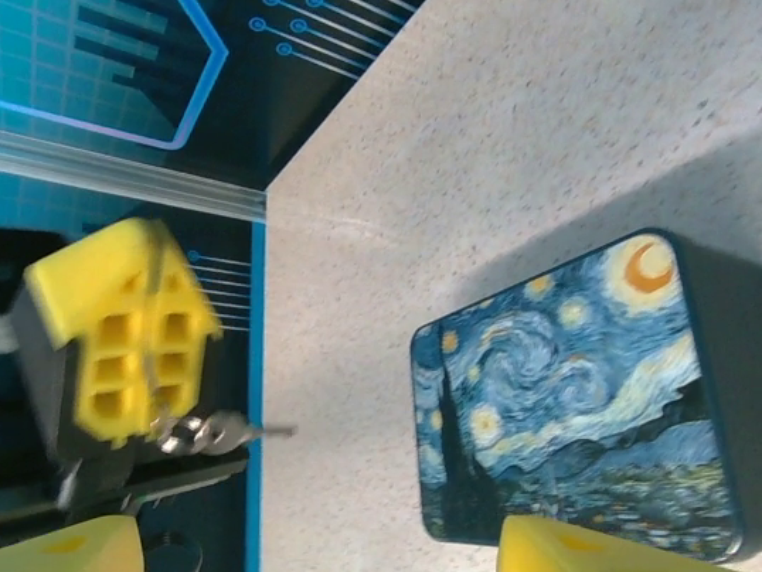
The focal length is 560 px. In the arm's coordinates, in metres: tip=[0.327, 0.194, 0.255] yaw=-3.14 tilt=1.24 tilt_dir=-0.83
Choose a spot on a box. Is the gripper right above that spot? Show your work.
Box: pixel (578, 395)
Where the gripper would land: right of the picture
Offset right in the picture ≈ -0.075 m
Offset up in the picture ≈ 0.055 m
Picture right, in the arm's axes = (cos(yaw), sin(yaw)) = (cos(-3.14), sin(-3.14)) = (-1.000, -0.002)
Picture up, in the arm's axes = (-sin(yaw), cos(yaw)) = (0.002, -1.000)
Move = offset right × picture right + offset up × picture up = -0.075 × (-1.000, -0.002) + 0.055 × (0.002, -1.000) = (0.075, -0.055) m
Target = tip + move = (0.327, 0.194) + (0.075, -0.055) = (0.402, 0.139) m
Length of the move = √(0.075² + (-0.055)²) = 0.093 m
Lined up (within 0.02 m)? 0.093 ≥ 0.02, so no
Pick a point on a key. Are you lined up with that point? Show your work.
Key: pixel (227, 435)
Where the gripper would land: right of the picture
Offset right in the picture ≈ -0.110 m
Offset up in the picture ≈ 0.033 m
Picture right, in the arm's axes = (cos(yaw), sin(yaw)) = (cos(-3.14), sin(-3.14)) = (-1.000, -0.002)
Picture up, in the arm's axes = (-sin(yaw), cos(yaw)) = (0.002, -1.000)
Move = offset right × picture right + offset up × picture up = -0.110 × (-1.000, -0.002) + 0.033 × (0.002, -1.000) = (0.110, -0.033) m
Target = tip + move = (0.327, 0.194) + (0.110, -0.033) = (0.437, 0.161) m
Length of the move = √(0.110² + (-0.033)²) = 0.115 m
Lined up (within 0.02 m)? 0.115 ≥ 0.02, so no
